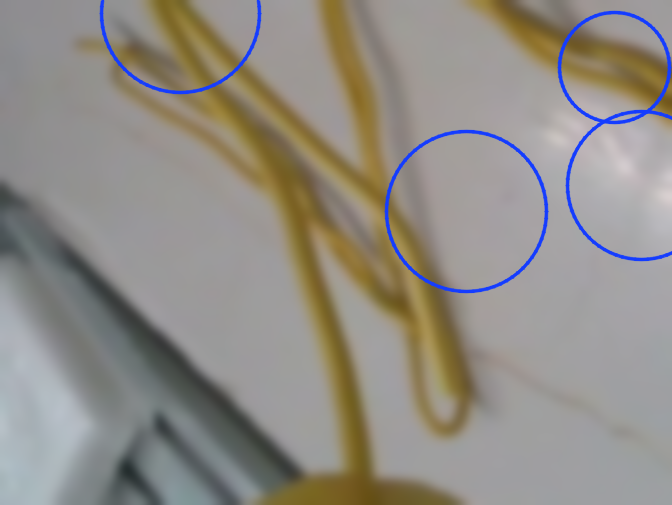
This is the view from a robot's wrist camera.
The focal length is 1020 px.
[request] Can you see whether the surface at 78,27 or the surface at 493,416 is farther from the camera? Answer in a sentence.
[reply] The surface at 78,27, it's more distant.
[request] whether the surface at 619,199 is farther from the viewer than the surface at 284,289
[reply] No.
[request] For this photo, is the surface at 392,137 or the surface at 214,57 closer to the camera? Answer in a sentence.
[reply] It looks like the surface at 392,137 is nearer.
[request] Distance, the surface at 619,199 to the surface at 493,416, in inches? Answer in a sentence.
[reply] It's about 2.3 in.
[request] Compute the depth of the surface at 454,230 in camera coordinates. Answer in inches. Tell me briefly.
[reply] Estimated at 8.1 in.
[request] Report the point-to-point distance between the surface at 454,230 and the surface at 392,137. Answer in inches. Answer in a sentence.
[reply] The distance is about 0.9 in.
